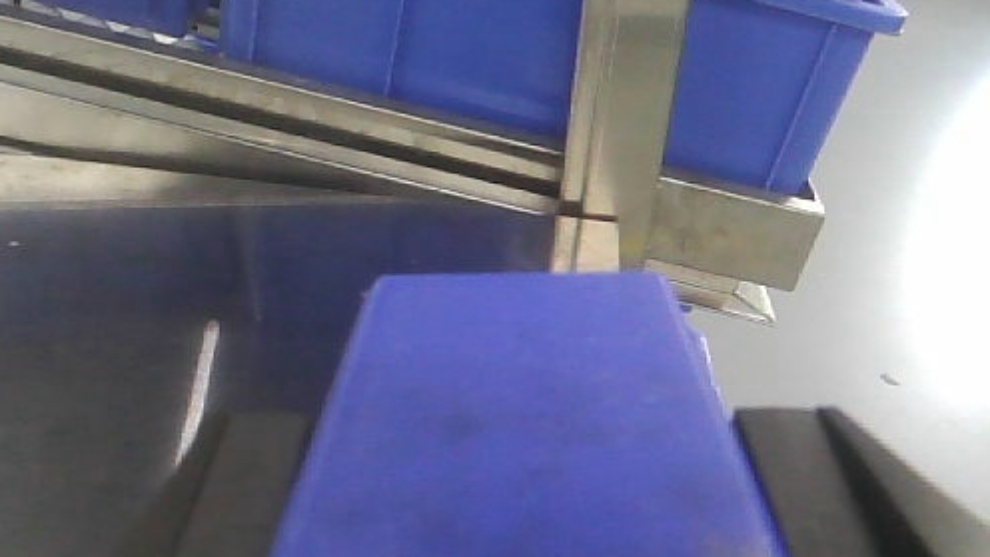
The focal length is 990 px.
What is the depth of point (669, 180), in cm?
70.2
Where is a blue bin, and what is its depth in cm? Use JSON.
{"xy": [529, 532], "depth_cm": 8.1}
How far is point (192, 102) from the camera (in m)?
0.696
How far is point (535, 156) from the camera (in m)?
0.698
